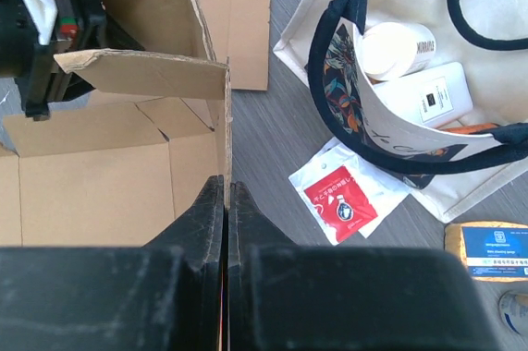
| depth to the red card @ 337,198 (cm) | 47.3 |
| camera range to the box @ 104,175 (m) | 0.391 |
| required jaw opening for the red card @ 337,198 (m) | 0.066 |
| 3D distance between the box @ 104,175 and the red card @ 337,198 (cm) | 29.1 |
